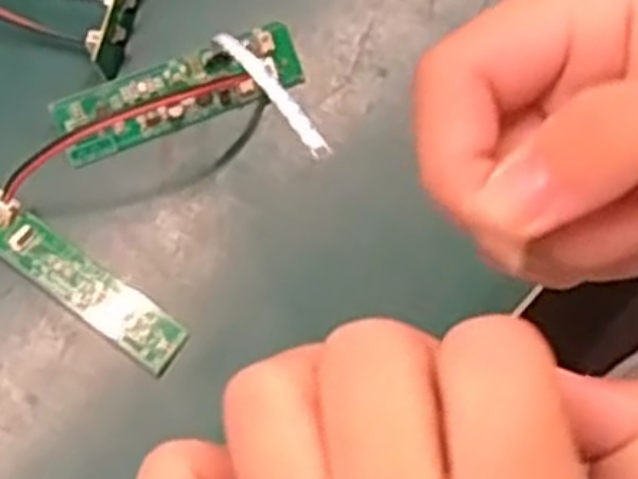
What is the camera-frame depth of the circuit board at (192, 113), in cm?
34.5
